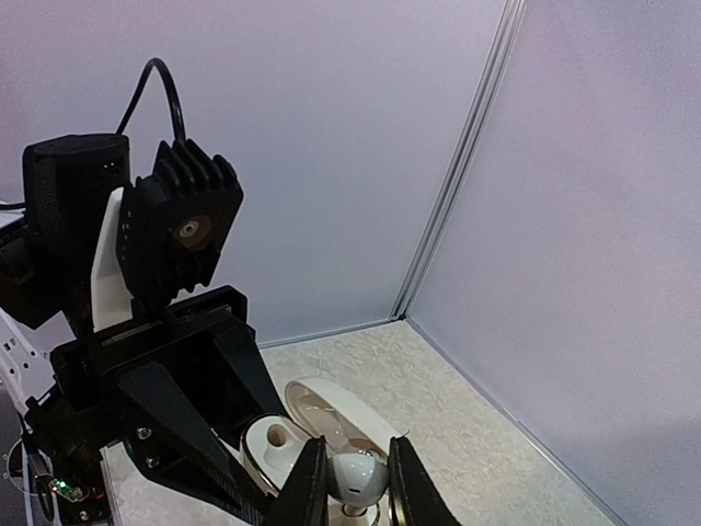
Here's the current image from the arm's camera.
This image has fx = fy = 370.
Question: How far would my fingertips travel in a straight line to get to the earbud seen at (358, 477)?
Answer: ~0.9 centimeters.

